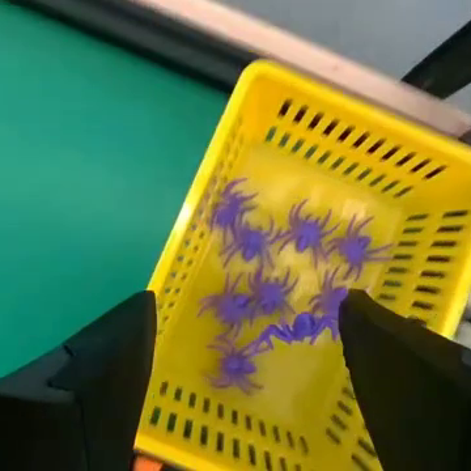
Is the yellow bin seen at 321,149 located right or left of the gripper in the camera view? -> right
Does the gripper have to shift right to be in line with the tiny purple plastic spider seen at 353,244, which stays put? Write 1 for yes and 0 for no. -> 1
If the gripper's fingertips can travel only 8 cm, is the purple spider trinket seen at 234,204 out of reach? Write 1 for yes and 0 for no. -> 1
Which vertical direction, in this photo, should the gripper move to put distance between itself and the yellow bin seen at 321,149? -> down
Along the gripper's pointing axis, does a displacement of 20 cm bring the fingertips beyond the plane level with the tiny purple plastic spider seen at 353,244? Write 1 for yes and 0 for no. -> 1
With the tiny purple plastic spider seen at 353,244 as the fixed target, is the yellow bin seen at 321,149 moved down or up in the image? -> down
